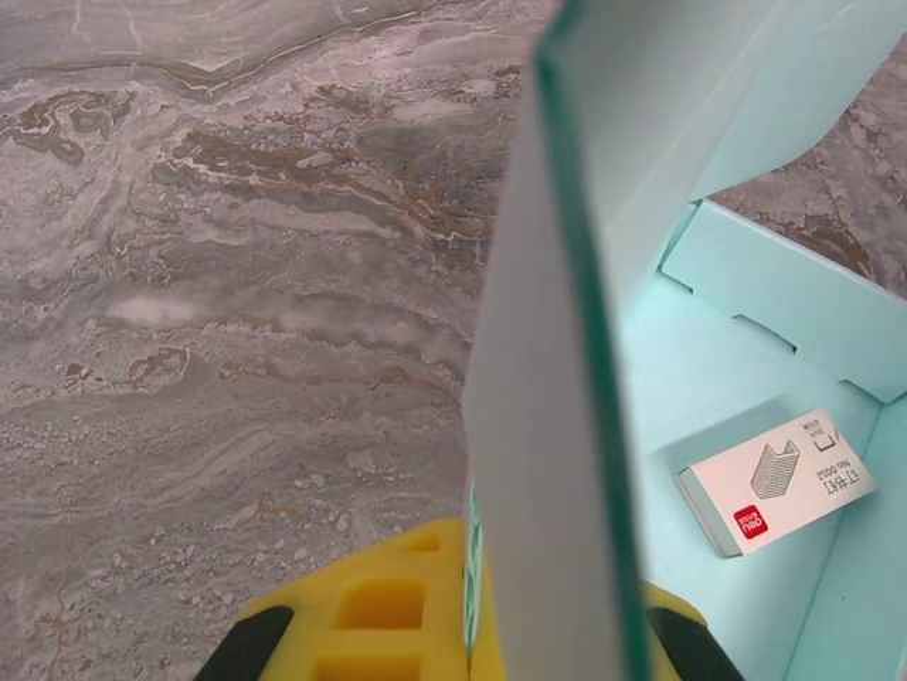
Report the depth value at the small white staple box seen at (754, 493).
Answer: ~6.9 inches.
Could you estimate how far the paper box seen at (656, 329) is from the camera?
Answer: ~8.6 inches.
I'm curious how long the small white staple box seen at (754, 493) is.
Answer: ~2.2 inches.
